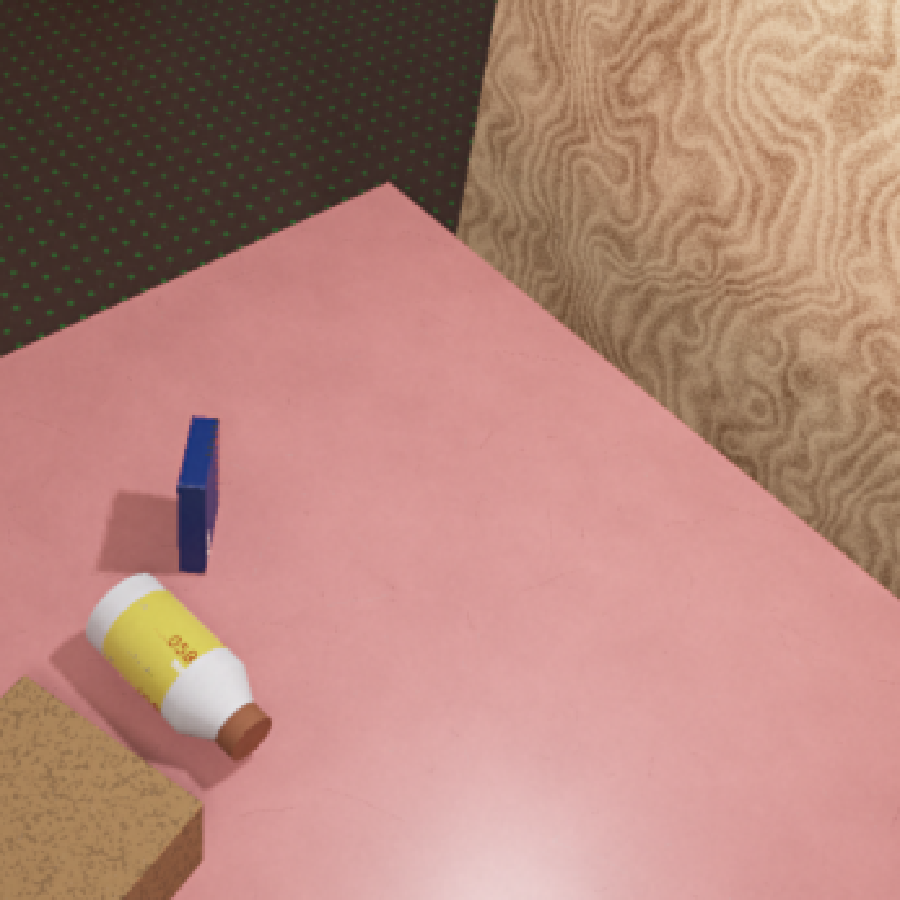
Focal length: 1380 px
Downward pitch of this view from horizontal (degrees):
48
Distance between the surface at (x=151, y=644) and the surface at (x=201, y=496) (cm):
9.0
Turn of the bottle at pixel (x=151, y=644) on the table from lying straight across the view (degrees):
43
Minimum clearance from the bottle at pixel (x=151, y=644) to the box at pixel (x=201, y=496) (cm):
3.0
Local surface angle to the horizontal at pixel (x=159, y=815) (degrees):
0
